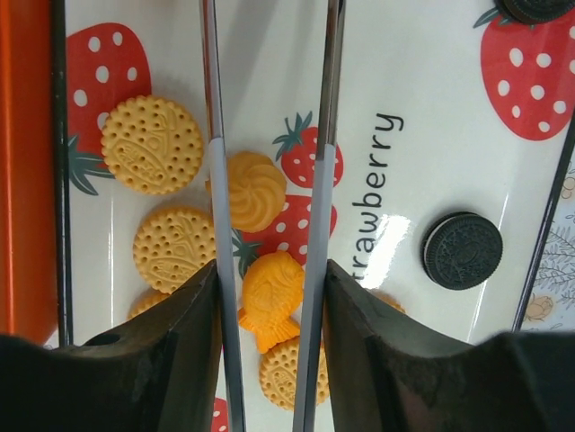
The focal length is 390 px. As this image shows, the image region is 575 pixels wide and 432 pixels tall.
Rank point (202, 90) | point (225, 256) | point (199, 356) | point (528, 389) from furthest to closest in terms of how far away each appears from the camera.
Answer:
point (202, 90) → point (225, 256) → point (199, 356) → point (528, 389)

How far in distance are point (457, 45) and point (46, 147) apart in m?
0.209

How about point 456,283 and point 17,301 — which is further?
point 456,283

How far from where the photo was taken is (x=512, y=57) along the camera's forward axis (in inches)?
8.34

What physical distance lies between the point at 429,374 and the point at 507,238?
22.3 centimetres

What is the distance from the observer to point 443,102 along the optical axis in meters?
0.213

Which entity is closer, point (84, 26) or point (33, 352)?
point (33, 352)

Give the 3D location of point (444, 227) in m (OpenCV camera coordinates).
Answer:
(0.088, 0.006, 0.222)

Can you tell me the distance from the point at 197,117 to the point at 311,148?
0.200 feet

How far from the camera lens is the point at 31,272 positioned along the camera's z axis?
0.551 feet

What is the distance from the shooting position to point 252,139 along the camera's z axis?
7.94 inches

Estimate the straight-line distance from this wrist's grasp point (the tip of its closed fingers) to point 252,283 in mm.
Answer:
59

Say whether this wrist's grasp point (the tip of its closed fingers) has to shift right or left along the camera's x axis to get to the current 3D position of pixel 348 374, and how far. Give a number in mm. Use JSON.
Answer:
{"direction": "right", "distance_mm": 22}

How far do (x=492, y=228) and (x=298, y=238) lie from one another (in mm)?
111

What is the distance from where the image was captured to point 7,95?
0.450 feet

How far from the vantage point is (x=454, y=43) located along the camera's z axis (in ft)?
0.675

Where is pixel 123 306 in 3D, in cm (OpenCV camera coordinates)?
(-9.1, 5.0, 21.1)

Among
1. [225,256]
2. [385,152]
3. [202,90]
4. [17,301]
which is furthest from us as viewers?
[385,152]

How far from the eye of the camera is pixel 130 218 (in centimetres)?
19.9

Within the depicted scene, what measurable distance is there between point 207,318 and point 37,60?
5.07 inches

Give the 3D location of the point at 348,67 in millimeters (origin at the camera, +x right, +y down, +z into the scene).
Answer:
(31, -76, 200)

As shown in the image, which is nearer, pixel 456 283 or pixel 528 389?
pixel 528 389

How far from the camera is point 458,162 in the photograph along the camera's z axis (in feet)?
0.731

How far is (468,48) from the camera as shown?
20.7 centimetres

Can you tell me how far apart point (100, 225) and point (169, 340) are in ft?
0.463

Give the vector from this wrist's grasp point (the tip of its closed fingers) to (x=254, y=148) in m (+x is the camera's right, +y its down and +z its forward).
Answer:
(-0.012, -0.055, 0.054)

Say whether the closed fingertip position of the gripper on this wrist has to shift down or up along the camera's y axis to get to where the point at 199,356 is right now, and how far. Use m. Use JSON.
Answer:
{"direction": "down", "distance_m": 0.019}
